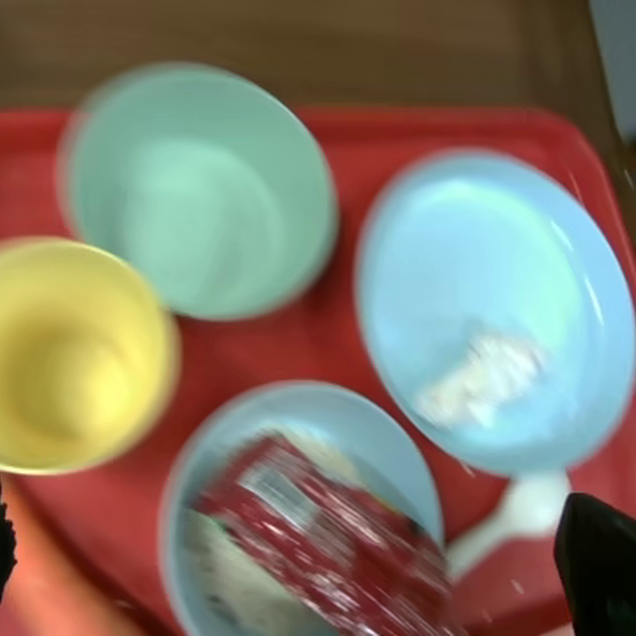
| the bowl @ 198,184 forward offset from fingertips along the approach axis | 232 millimeters |
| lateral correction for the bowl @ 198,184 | left |
